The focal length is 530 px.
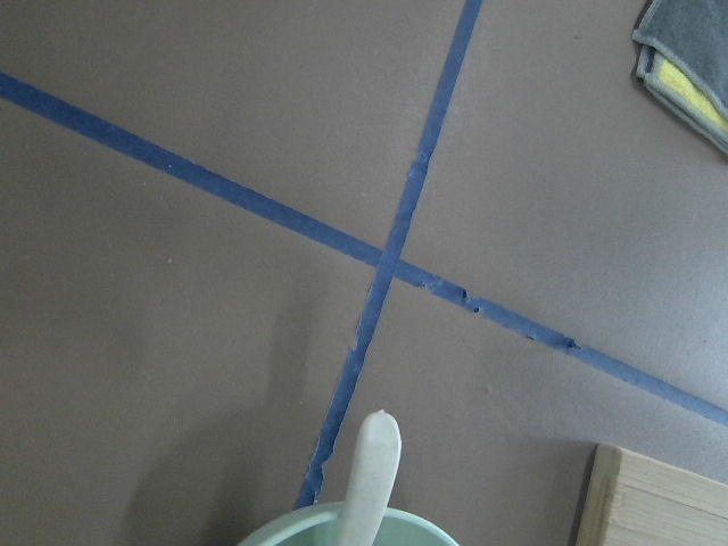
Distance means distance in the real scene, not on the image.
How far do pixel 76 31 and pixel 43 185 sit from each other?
69 mm

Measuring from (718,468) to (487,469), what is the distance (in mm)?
187

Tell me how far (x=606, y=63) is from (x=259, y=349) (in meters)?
0.287

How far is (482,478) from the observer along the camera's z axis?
0.287 m

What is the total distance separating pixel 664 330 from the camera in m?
0.347

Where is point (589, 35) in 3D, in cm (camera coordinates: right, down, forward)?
(14.5, -15.5, 34.0)

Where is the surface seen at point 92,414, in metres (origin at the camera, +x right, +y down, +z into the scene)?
(-0.113, 0.057, 0.219)

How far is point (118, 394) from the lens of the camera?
0.223 metres

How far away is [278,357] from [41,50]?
0.166 metres

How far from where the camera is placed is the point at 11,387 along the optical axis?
0.209 m

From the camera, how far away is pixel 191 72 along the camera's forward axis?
0.244m

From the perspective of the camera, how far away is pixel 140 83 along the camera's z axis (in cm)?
23.5

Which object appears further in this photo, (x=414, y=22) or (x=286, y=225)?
(x=414, y=22)

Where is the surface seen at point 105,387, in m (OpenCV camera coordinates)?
(-0.109, 0.047, 0.222)

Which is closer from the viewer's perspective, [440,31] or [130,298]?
[130,298]

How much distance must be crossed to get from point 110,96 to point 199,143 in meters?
0.041

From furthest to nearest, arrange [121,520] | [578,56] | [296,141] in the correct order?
1. [578,56]
2. [296,141]
3. [121,520]

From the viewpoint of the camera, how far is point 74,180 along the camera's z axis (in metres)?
0.223

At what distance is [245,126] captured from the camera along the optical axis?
0.825ft

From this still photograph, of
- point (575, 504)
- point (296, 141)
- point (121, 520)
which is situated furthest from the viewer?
point (575, 504)

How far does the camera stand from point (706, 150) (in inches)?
14.80

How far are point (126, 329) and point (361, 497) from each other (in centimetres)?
12.1
